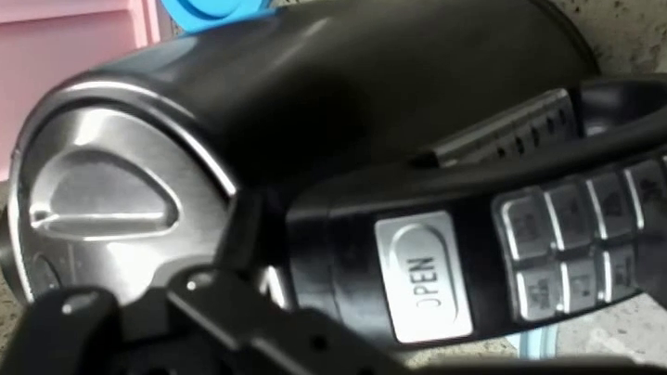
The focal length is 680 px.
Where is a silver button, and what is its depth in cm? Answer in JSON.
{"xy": [538, 280], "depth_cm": 15.6}
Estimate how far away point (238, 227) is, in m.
0.135
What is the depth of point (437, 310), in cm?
15.6
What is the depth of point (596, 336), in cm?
37.3
